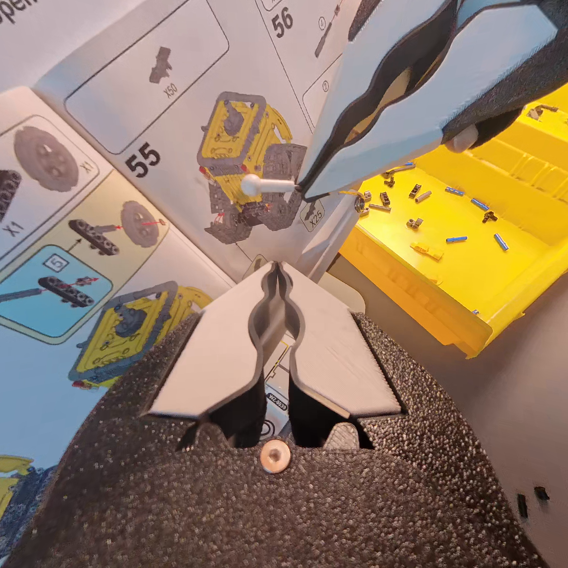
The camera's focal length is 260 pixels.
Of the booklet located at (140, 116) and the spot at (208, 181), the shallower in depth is the booklet located at (140, 116).
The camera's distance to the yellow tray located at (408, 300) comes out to 0.282 m.
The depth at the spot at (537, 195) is 0.298 m.
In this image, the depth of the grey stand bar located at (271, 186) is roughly 0.138 m.
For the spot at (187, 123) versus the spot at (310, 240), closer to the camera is the spot at (187, 123).
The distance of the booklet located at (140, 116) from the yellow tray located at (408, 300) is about 0.276 m.
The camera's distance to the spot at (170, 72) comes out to 0.101 m.
